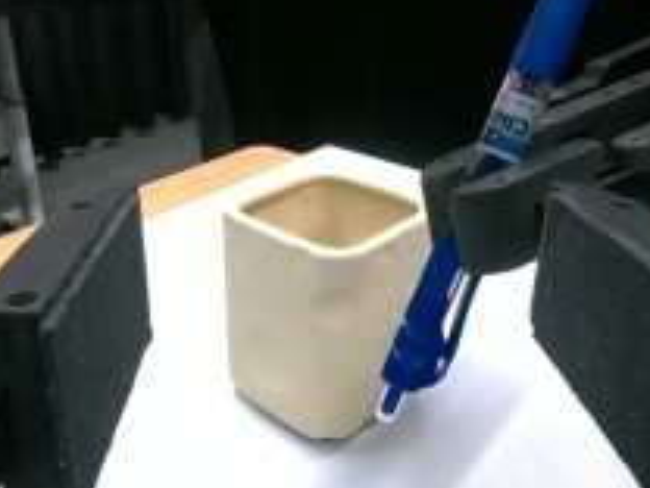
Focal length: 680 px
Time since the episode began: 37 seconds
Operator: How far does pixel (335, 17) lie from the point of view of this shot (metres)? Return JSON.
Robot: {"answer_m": 1.319}
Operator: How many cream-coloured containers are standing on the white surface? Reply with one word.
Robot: One
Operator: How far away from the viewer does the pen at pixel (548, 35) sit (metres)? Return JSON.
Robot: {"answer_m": 0.165}
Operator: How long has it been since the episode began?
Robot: 37 seconds
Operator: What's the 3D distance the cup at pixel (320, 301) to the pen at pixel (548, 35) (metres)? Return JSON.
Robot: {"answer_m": 0.154}
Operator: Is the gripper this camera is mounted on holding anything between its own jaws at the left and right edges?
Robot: No, nothing visible
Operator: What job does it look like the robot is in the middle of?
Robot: Putting a pen in a holder
